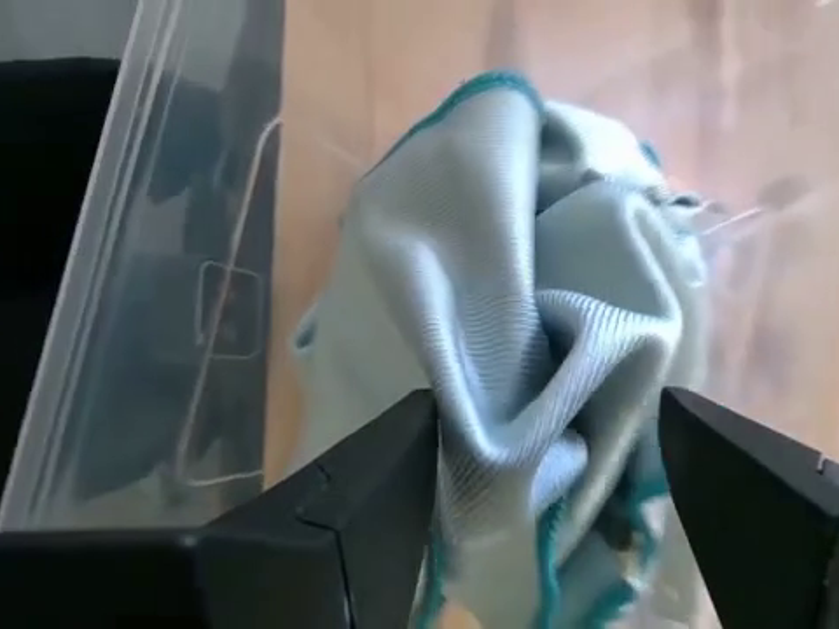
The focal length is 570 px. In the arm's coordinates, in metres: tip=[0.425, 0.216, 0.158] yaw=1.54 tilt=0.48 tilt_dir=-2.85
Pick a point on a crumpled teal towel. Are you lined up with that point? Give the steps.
Crumpled teal towel: at (528, 332)
Going straight down, the gripper lands at: (557, 413)
Error right in the image ≈ -0.005 m
Error up in the image ≈ 0.016 m
Image right, in the arm's axes = (cos(yaw), sin(yaw)) = (cos(1.54), sin(1.54)) = (0.031, 1.000)
Image up, in the arm's axes = (-sin(yaw), cos(yaw)) = (-1.000, 0.031)
Move = error right × image right + error up × image up = -0.005 × (0.031, 1.000) + 0.016 × (-1.000, 0.031) = (-0.016, -0.005) m
Goal = tip + move = (0.425, 0.216) + (-0.016, -0.005) = (0.409, 0.211) m
Distance to move = √((-0.016)² + (-0.005)²) = 0.017 m
Lined up (within 0.02 m)? 0.017 < 0.02, so yes
